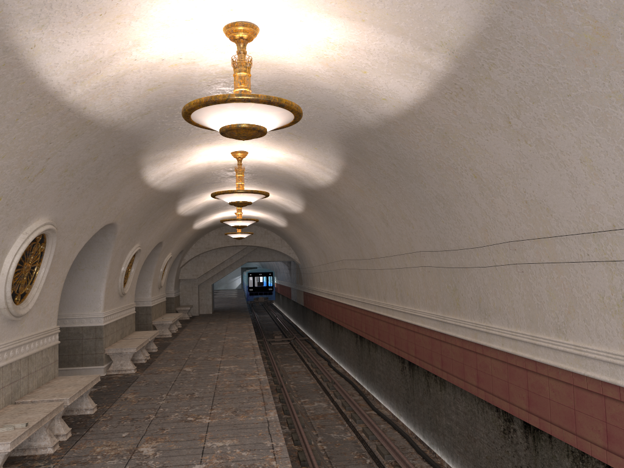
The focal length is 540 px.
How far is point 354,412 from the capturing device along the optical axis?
11.2 metres

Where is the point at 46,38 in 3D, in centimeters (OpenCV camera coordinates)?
(-185, -137, 377)

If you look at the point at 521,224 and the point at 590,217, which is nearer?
the point at 590,217

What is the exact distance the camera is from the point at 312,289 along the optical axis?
70.4 ft

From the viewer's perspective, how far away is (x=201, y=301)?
25554 millimetres

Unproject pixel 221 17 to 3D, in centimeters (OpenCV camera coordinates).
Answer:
(-73, -175, 437)

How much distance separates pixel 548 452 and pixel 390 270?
5057 millimetres

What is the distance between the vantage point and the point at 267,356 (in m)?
18.3

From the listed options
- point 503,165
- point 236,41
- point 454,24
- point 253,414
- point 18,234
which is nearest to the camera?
point 454,24

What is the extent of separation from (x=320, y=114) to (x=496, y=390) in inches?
153

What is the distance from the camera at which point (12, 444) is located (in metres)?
4.85

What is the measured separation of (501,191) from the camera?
17.1ft

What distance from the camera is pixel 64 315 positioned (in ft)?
34.5

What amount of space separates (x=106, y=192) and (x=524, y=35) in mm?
6222

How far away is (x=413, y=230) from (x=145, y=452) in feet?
15.4

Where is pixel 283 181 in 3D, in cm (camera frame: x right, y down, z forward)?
(-63, -114, 1171)

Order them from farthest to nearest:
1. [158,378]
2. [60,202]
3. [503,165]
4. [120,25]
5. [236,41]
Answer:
[158,378]
[60,202]
[503,165]
[236,41]
[120,25]

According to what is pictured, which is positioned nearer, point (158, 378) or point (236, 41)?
point (236, 41)

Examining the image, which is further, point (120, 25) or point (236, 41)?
point (236, 41)

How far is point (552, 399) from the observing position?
5.15 metres

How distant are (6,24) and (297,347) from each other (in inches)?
709

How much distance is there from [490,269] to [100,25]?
4.62 meters

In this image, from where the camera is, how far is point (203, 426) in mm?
6847
